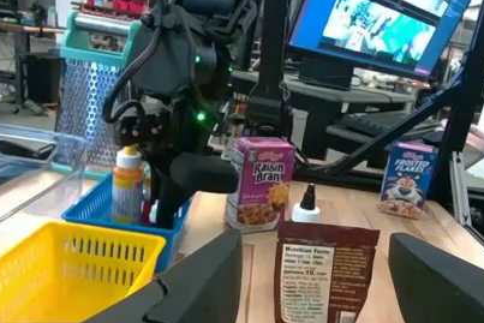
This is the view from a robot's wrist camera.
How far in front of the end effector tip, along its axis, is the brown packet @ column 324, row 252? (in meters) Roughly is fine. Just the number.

0.16

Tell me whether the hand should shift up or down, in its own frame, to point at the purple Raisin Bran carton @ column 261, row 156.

down

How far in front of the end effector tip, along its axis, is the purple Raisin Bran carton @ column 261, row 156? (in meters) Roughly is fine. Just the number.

0.41

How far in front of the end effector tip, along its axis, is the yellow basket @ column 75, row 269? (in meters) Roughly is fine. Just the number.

0.21

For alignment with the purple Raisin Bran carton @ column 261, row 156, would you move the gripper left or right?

left

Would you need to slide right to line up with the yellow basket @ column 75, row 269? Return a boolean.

False

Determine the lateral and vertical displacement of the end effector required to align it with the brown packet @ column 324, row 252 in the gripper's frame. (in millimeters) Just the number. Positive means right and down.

[21, 95]

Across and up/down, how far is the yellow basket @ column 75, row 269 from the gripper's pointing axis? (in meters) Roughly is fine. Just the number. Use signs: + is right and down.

[-0.20, 0.15]

